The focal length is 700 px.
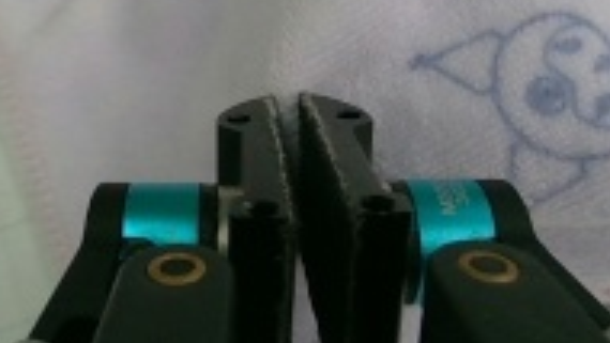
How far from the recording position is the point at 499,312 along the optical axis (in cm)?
6.8

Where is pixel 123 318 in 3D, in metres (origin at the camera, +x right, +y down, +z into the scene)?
(-0.017, 0.013, 0.063)

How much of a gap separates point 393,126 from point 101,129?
0.195 ft

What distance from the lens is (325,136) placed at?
9.9cm

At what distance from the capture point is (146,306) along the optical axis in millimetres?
65

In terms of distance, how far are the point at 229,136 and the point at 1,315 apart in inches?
2.27

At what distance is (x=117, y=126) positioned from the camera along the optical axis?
0.14 metres

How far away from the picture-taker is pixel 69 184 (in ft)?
0.45

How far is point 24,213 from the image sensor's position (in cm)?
13.2

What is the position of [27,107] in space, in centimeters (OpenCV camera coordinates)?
(-5.9, -1.4, 14.2)

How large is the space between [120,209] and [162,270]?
1.6 centimetres

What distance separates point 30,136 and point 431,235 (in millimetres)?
91

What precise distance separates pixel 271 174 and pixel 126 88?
0.226 ft

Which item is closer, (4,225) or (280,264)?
(280,264)

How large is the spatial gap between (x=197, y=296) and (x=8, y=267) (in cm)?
7.6

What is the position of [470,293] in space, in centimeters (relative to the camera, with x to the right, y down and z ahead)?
(1.6, 1.2, 7.0)

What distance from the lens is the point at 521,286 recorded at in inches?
2.81

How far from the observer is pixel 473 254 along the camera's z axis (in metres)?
0.08

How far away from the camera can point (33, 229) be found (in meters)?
0.13
